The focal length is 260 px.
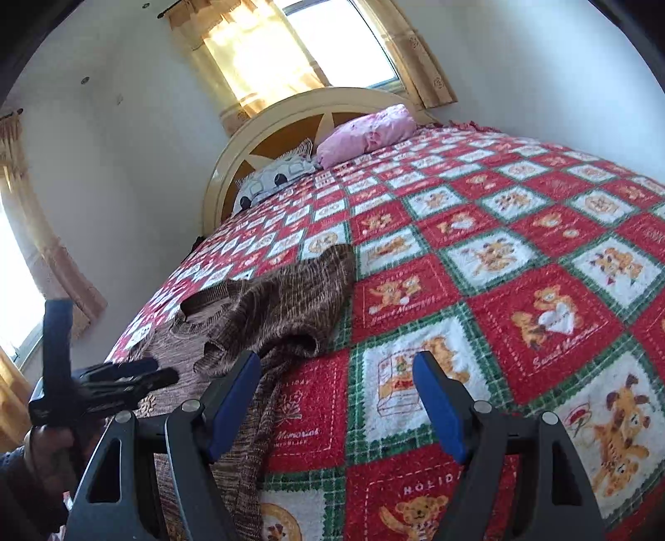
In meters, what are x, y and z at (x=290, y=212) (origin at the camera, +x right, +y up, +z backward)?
(-0.131, 0.216, -0.730)

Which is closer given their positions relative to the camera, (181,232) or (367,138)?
(367,138)

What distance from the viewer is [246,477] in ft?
0.372

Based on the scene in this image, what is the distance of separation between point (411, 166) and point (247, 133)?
1.358m

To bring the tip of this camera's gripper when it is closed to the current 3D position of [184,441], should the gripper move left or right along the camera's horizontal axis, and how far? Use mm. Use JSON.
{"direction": "left", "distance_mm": 43}

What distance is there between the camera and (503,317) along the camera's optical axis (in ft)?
0.453

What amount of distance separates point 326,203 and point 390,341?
0.503 meters

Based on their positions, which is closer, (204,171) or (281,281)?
(281,281)

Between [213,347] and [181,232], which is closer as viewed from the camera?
[213,347]

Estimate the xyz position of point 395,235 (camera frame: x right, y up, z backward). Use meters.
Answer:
(0.077, 0.063, -0.317)

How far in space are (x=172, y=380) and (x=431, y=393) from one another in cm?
22.5

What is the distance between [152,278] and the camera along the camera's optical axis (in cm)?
167.9

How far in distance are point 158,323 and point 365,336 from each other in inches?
21.84

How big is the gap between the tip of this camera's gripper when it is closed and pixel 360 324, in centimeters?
7.8

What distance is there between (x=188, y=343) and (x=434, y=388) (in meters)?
0.359

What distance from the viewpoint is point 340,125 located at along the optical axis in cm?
138.9

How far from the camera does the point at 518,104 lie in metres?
1.077

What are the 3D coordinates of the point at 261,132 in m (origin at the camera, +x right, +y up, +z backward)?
(-0.481, 1.003, -1.425)

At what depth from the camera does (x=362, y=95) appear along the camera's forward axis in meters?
1.262

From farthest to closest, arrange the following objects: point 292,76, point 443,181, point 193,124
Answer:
point 193,124 > point 292,76 > point 443,181

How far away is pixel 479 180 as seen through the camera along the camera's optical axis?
1.118 feet

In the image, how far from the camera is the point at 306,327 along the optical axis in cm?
19.4

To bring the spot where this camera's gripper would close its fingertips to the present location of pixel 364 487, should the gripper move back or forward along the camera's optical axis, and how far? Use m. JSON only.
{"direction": "back", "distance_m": 0.036}

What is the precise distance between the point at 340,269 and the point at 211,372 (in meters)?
0.178

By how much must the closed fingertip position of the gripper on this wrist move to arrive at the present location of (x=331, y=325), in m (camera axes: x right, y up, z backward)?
(-0.004, 0.003, -0.083)

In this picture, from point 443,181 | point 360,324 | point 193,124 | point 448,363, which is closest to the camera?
point 448,363

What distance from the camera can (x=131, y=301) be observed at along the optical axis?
55.61 inches
